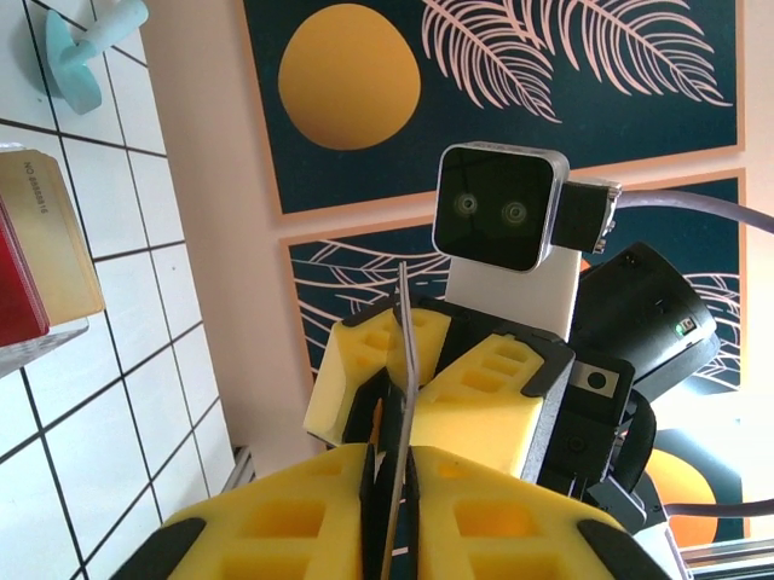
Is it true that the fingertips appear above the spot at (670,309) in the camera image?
no
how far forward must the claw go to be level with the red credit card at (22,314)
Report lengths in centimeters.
about 12.5 centimeters
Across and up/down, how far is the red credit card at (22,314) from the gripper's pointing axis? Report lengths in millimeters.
172 millimeters to the left and 36 millimeters down
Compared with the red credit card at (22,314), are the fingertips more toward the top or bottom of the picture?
bottom
